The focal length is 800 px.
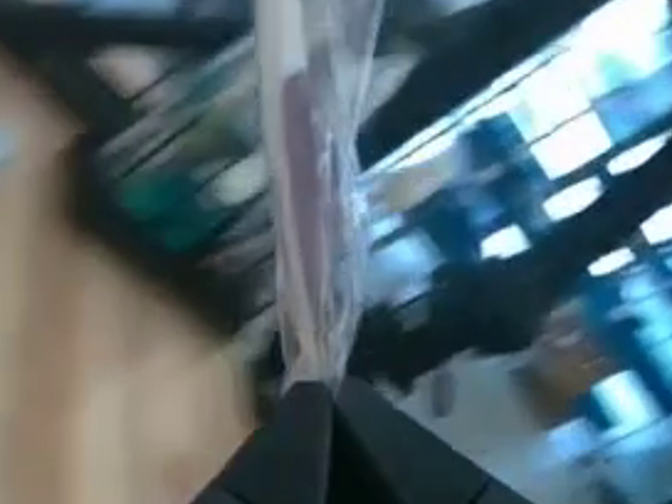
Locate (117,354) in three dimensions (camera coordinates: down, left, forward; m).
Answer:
(0.055, 0.118, 0.420)

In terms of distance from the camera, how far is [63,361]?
37.5 centimetres

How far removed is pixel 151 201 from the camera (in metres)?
0.473

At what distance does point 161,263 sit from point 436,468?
434mm

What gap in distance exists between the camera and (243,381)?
53.4 centimetres

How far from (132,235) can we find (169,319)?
0.190ft

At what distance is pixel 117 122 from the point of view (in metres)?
0.546

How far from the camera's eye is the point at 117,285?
460 mm

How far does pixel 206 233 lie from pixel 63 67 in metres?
0.145

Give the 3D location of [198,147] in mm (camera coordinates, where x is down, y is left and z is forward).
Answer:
(-59, 78, 445)

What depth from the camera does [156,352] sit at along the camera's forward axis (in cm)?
45.9

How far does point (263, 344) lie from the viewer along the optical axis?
0.577m

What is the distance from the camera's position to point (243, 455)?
0.261ft

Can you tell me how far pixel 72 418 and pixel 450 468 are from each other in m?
0.314

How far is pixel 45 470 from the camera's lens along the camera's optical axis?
32.4 cm

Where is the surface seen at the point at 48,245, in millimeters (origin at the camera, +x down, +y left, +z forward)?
(-3, 156, 421)

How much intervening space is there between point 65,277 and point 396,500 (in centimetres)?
37.8

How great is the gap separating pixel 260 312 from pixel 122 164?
0.152 meters
